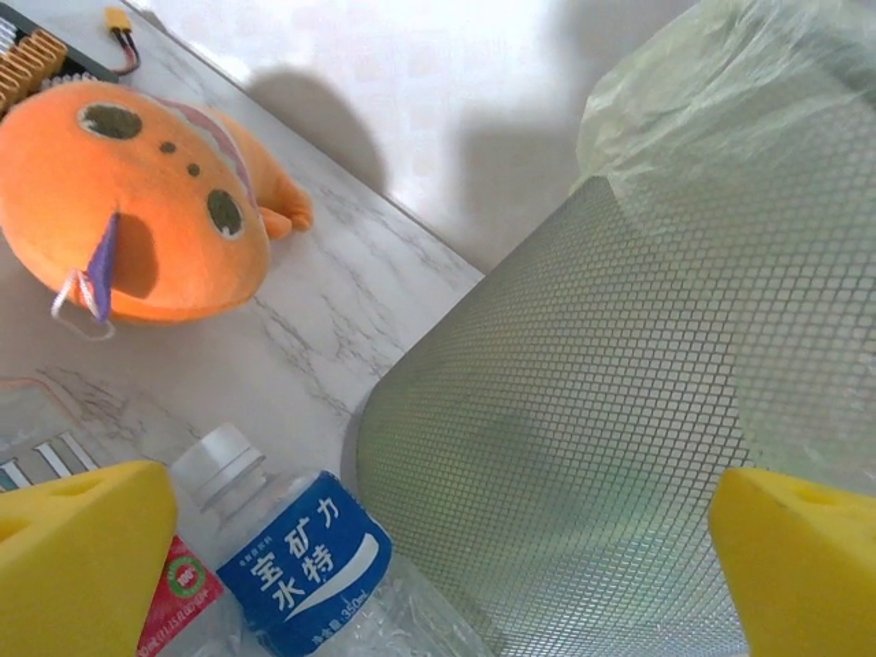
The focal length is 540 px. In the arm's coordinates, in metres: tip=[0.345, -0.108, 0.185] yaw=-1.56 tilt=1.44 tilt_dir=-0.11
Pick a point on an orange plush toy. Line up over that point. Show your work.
Orange plush toy: at (137, 205)
Where the gripper would land: below the image
Gap right in the image ≈ -0.081 m
Gap up in the image ≈ 0.134 m
Image right, in the arm's axes = (cos(yaw), sin(yaw)) = (cos(-1.56), sin(-1.56)) = (0.011, -1.000)
Image up, in the arm's axes = (-sin(yaw), cos(yaw)) = (1.000, 0.011)
Move = gap right × image right + gap up × image up = -0.081 × (0.011, -1.000) + 0.134 × (1.000, 0.011) = (0.133, 0.082) m
Target = tip + move = (0.345, -0.108) + (0.133, 0.082) = (0.478, -0.026) m
Distance to move = √(0.133² + 0.082²) = 0.156 m
Lined up to begin with (within 0.02 m)? 0.156 ≥ 0.02, so no
